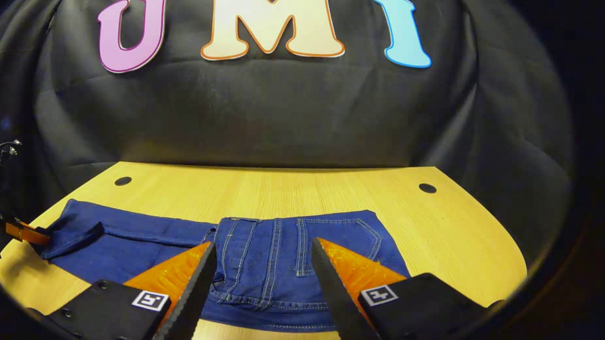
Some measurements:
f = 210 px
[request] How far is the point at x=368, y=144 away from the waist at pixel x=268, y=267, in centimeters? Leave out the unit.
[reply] 47.5
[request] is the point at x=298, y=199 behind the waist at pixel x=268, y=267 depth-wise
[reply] Yes
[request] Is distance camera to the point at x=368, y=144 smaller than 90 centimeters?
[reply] Yes
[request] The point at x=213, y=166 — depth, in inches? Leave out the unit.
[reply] 22.4
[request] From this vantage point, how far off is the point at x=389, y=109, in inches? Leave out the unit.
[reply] 21.5
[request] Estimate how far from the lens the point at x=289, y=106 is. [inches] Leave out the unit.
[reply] 19.9
